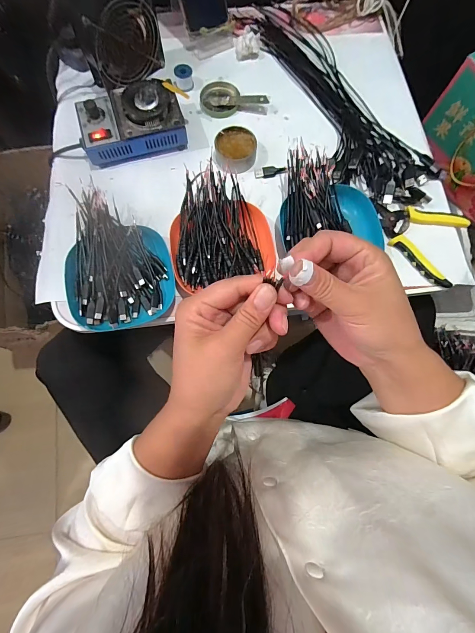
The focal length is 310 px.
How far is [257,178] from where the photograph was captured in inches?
19.16

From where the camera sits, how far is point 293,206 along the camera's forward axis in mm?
434

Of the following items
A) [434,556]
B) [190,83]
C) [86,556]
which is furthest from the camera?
[190,83]

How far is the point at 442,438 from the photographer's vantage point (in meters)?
0.266

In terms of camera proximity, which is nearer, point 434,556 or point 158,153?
point 434,556

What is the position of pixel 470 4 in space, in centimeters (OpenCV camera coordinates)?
(51.1, -68.5, 68.4)

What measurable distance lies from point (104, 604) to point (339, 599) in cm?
14.7

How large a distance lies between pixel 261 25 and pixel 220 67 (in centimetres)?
12.2

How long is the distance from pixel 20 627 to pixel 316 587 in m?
0.242

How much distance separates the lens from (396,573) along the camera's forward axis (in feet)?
0.587

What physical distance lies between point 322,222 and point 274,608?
396 mm

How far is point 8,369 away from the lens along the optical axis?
886 millimetres

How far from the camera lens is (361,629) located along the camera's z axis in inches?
6.53

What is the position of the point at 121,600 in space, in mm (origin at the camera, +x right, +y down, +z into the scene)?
(-73, 180, 197)

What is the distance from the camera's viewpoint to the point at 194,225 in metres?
0.426

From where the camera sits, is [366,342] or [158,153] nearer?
[366,342]

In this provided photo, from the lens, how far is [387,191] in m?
0.461

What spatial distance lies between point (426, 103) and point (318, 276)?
94.6 cm

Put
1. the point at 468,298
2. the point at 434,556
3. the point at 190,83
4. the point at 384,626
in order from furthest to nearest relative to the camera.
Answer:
1. the point at 468,298
2. the point at 190,83
3. the point at 434,556
4. the point at 384,626

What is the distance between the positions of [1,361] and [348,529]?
1.003 meters

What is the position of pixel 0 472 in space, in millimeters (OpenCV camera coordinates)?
(-656, 432, 863)

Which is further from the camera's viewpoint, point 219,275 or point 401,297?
point 219,275

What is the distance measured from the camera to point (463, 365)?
1.937 ft
